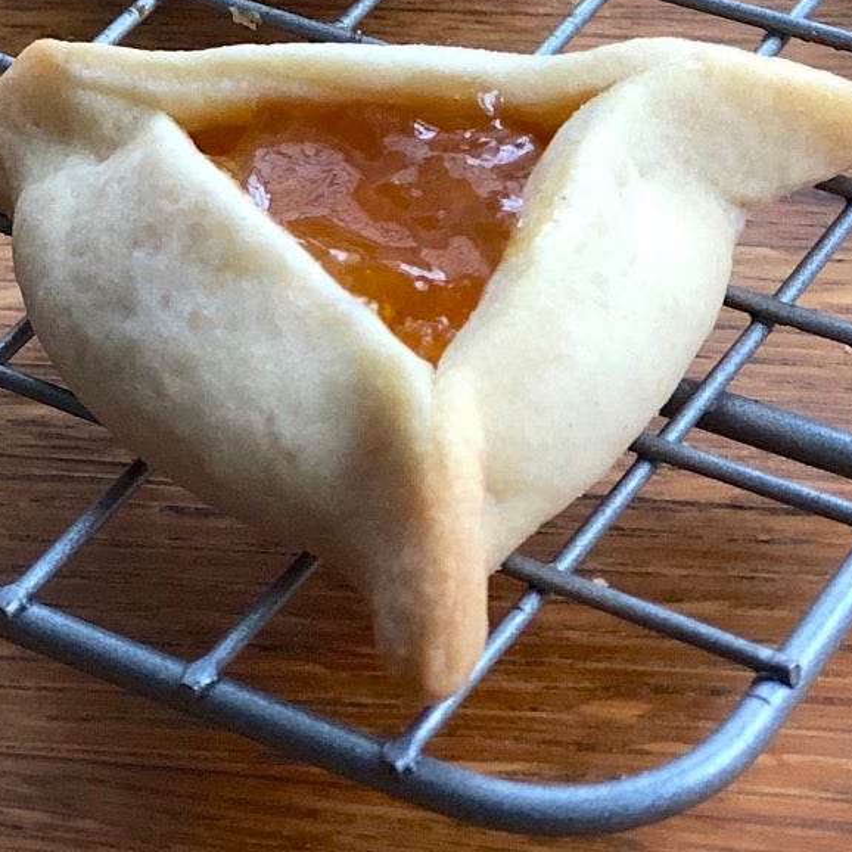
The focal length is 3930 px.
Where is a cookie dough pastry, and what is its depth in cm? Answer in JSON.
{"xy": [389, 280], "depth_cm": 30.3}
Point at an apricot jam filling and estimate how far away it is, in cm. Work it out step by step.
Pixel: (392, 199)
Edges: (195, 136), (509, 239)
Apparent size = √((509 − 195)² + (239 − 136)²) = 330 px
True size ≈ 2.6 cm
Depth = focal length × true size ÷ apparent size = 3930 × 2.6 ÷ 330 = 31.0 cm
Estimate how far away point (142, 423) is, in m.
0.30
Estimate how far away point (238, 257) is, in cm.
30.0
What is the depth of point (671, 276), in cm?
30.5
